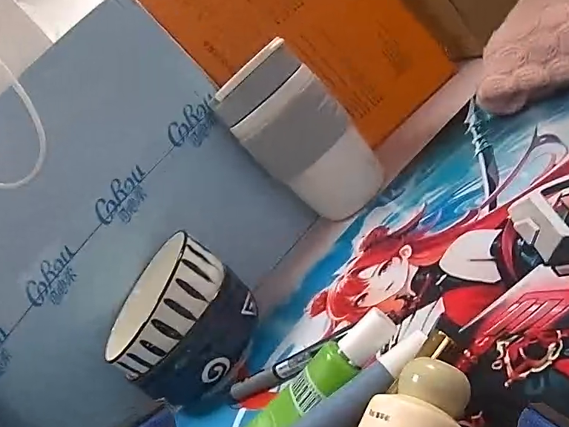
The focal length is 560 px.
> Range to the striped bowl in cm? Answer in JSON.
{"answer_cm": 34}
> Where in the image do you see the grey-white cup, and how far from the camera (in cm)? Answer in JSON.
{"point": [305, 141], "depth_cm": 41}
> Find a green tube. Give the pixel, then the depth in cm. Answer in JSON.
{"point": [290, 416], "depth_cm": 25}
